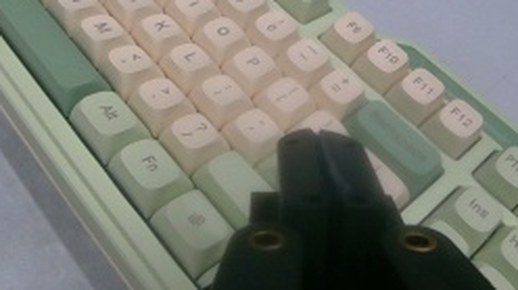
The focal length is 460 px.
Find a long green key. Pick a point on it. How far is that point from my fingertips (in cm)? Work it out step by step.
Where the fingertips would meet: at (314, 182), depth: about 11.2 cm
Long green key: at (393, 147), depth: about 16.0 cm
Ahead = object depth - fingertip depth = 16.0 - 11.2 = 4.8 cm
Right of the fingertips: about 3.2 cm
Down from the fingertips: about -1.0 cm
Total distance = sqrt(ahead^2 + right^2 + down^2) = sqrt(4.8^2 + 3.2^2 + (-1.0)^2) = 5.9 cm
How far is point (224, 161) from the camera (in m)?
0.14
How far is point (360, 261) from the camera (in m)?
0.08
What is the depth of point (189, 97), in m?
0.16
